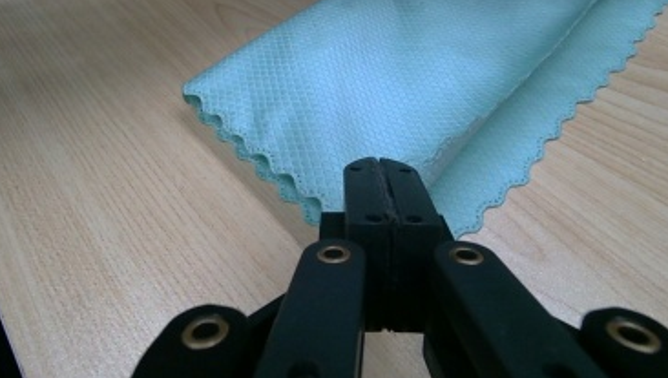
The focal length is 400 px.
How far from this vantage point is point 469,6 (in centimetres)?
19.9

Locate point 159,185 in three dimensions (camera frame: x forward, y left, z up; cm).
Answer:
(14.9, 6.5, 0.1)

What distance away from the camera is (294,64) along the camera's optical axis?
0.156 meters

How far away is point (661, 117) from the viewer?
153mm

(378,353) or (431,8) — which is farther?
(431,8)

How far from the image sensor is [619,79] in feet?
0.548

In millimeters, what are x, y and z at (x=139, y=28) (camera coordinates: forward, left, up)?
(207, 101, 84)

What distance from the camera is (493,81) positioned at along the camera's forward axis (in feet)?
0.554

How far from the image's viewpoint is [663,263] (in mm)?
120

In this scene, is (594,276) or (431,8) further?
(431,8)

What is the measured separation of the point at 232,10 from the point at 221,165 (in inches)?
4.19

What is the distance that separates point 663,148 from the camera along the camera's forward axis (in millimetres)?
145

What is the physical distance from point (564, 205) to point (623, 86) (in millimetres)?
73

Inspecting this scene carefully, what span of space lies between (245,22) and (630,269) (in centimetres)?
19.6

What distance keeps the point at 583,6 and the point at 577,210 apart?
12.8 centimetres

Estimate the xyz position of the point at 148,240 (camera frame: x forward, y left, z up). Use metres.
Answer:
(0.136, 0.063, -0.017)

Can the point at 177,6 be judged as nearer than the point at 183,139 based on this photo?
No

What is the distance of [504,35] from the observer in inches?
7.32

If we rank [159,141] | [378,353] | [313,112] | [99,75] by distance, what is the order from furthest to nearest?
1. [99,75]
2. [159,141]
3. [313,112]
4. [378,353]

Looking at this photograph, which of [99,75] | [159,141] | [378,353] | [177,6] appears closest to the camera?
[378,353]

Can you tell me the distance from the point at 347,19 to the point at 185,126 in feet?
0.299

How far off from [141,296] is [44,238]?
45 mm

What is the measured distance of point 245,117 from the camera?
14.7 centimetres
